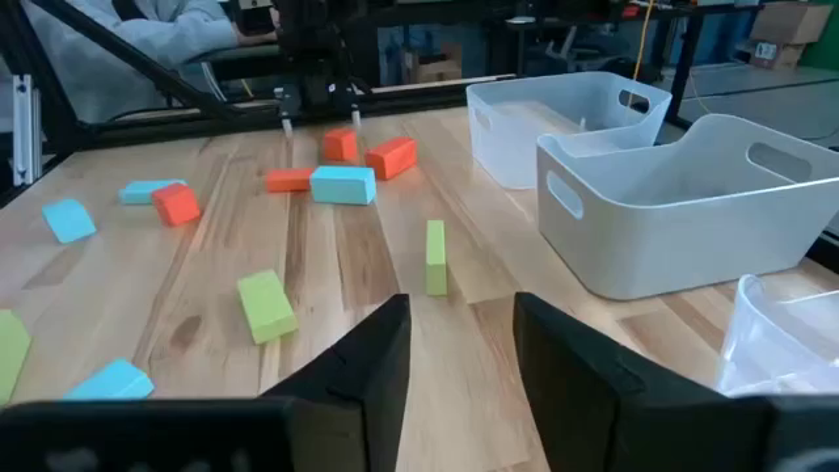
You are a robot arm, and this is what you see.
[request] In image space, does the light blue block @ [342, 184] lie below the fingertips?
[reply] No.
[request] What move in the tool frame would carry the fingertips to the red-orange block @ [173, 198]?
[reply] The gripper should go 0.263 m left, 0.055 m down and 0.310 m forward.
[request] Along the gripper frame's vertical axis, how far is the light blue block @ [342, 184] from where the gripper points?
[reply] It's 0.045 m down in the gripper's frame.
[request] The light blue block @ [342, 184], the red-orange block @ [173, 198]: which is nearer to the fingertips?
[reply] I'd say the light blue block.
